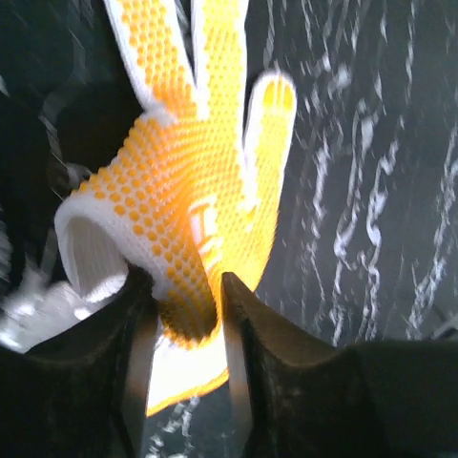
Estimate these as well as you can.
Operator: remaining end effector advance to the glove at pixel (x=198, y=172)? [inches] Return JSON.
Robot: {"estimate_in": 1.4}
